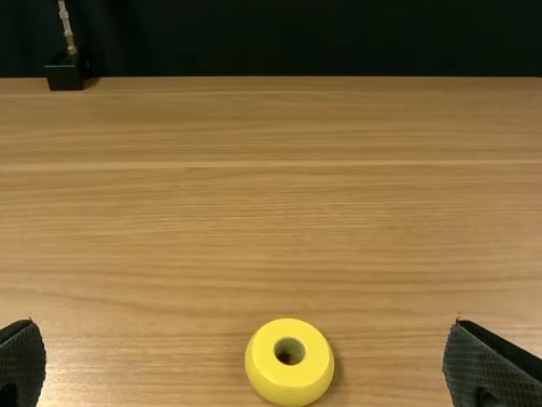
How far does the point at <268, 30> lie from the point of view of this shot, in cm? 66.5
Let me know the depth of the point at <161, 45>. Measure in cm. 67.7
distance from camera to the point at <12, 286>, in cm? 28.0
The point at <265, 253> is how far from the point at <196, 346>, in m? 0.091
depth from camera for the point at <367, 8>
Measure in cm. 64.8
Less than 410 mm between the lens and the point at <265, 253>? yes
